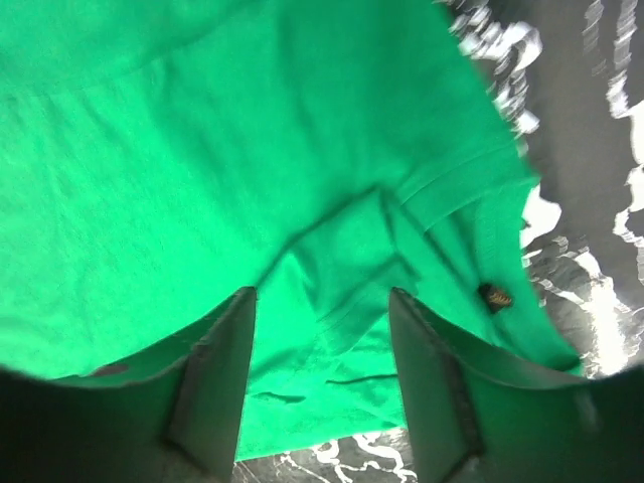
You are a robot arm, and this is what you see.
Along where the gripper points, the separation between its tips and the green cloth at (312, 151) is 70 millimeters.
